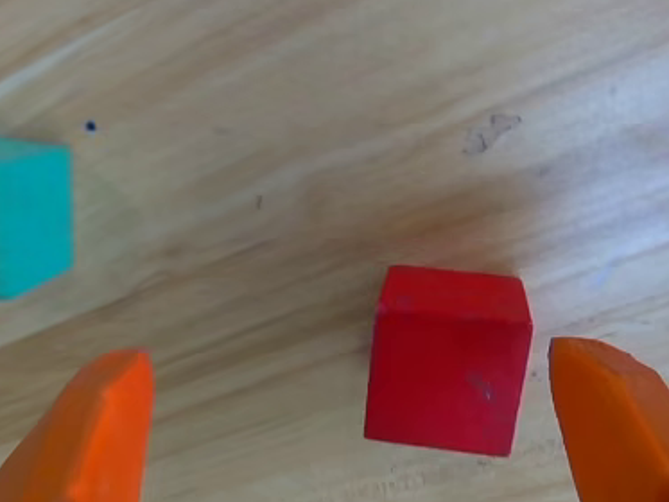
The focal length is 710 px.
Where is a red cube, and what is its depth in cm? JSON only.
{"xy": [451, 363], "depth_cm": 18.3}
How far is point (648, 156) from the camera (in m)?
0.194
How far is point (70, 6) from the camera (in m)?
0.210
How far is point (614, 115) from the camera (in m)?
0.192
